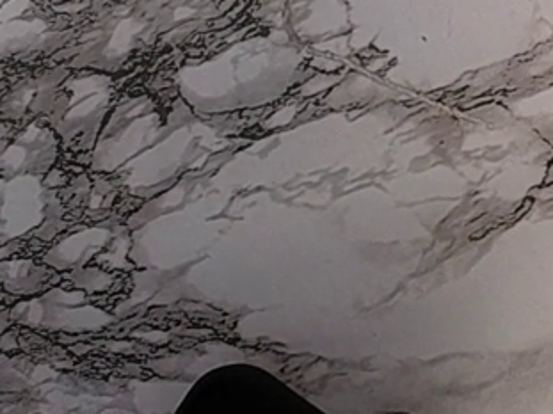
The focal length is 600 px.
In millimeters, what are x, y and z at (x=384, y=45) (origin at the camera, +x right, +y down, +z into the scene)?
(32, -48, 173)

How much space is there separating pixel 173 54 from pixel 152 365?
9.9 cm

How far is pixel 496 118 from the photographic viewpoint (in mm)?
159

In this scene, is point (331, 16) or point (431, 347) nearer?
point (431, 347)

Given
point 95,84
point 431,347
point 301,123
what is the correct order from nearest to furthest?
point 431,347 < point 301,123 < point 95,84

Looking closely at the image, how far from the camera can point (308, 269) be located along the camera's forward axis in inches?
6.61

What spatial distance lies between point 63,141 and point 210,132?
0.057 m

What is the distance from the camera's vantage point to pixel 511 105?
159 millimetres

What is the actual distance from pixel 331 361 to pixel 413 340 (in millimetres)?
23

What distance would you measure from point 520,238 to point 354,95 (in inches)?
2.48

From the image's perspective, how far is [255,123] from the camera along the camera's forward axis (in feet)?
0.591

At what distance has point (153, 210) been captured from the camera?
185mm

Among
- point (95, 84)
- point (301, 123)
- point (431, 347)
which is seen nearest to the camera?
point (431, 347)

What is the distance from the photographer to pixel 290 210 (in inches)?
6.78

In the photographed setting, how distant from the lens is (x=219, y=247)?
0.580 feet

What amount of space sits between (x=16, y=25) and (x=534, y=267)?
0.675 ft

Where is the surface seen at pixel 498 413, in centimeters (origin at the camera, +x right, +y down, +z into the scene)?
(5.8, 5.6, 14.6)

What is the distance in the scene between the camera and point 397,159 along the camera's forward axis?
16.6 cm

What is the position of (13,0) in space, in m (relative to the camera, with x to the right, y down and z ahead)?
(-0.110, -0.081, 0.222)

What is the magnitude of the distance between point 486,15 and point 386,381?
11.1cm

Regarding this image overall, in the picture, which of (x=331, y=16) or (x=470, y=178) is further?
(x=331, y=16)

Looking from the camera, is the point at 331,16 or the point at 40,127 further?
the point at 40,127

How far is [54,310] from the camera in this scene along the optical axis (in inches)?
7.50
